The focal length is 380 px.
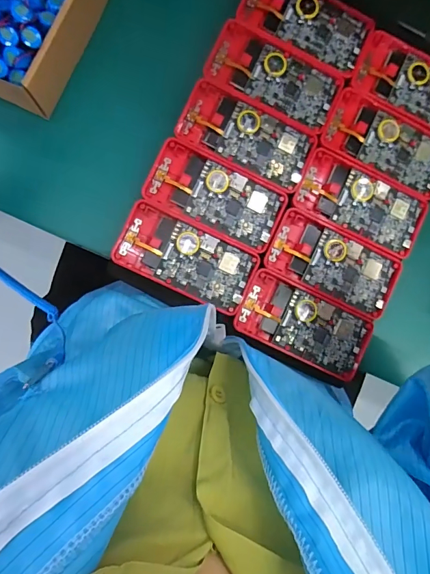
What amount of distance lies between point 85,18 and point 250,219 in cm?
23.1

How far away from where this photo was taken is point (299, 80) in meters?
0.359

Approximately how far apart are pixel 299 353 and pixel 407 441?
0.108 metres

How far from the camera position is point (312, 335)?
0.350 m

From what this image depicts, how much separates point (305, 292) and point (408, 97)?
215mm

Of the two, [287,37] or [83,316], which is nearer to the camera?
[83,316]

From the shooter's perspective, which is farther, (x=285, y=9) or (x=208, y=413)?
(x=285, y=9)

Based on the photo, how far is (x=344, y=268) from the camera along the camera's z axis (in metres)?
0.354

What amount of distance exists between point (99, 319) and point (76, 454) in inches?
6.91

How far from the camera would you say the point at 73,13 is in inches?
12.58

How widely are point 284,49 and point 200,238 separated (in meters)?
0.195

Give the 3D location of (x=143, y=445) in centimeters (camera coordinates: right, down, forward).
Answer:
(-3.0, 6.8, 16.4)

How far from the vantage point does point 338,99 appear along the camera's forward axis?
359 mm

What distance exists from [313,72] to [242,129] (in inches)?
3.52

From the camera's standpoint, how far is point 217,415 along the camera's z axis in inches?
9.42

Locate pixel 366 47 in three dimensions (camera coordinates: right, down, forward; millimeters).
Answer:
(144, -228, 363)

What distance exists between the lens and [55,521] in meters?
0.141

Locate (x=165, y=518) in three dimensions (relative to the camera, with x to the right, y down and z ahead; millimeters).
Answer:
(-24, 112, 184)

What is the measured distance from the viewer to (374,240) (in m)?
0.359

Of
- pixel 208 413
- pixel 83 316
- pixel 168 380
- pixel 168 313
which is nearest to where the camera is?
pixel 168 380

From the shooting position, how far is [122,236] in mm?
341

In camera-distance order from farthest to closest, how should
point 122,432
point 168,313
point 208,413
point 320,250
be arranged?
1. point 320,250
2. point 168,313
3. point 208,413
4. point 122,432

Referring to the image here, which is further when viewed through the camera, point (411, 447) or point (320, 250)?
point (320, 250)
